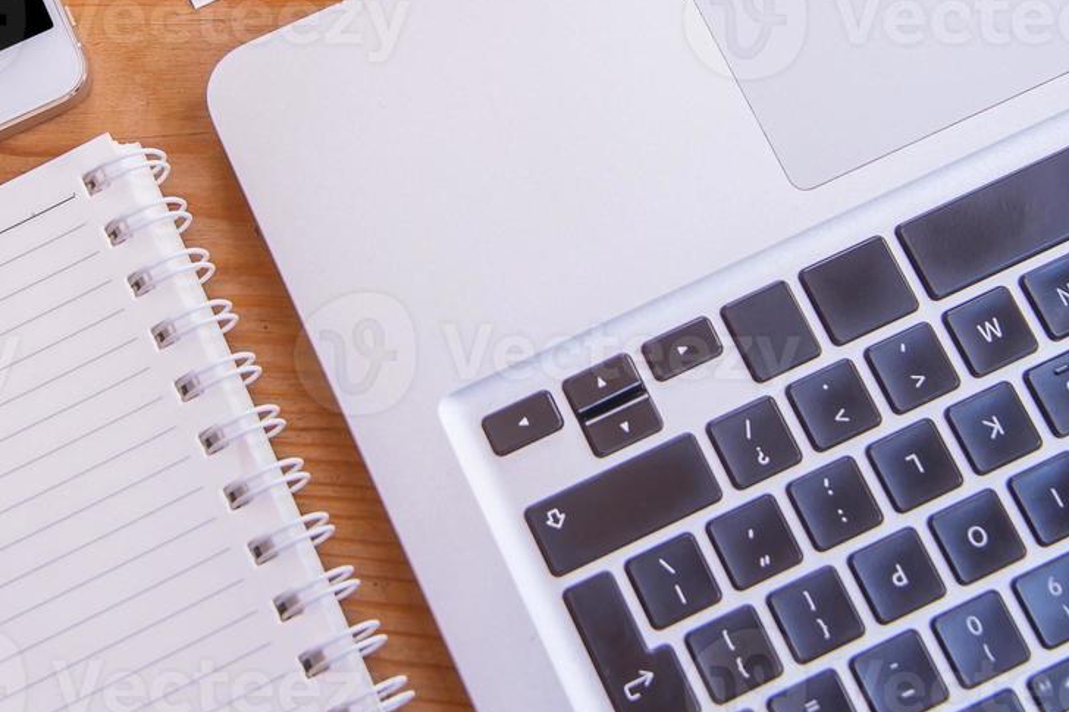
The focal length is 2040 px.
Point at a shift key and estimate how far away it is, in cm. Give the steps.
Position in the image: (621, 504)
Opposite edges: (539, 543), (709, 466)
Span in the image = √((709 − 539)² + (543 − 466)²) = 187 px
Real span ≈ 4.2 cm
Depth = focal length × real span / span in the image = 2040 × 4.2 / 187 = 45.8 cm
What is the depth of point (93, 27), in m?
0.516
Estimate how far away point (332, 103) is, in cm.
49.0
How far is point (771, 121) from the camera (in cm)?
48.9
